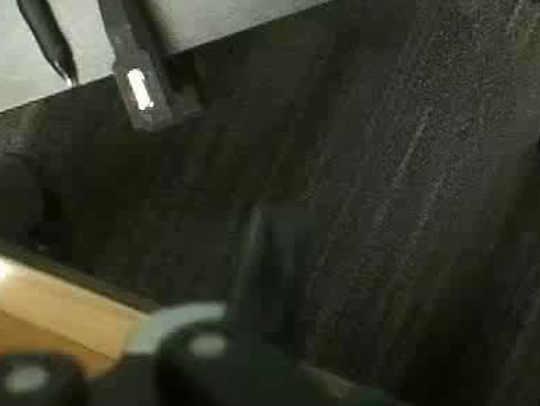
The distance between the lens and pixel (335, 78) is 1.32 metres.
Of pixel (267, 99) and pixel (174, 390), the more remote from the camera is pixel (267, 99).
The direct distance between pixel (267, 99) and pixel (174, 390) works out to 1.22 metres.
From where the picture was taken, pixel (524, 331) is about 1.36 metres away.
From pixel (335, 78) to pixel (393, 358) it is 0.38 metres.
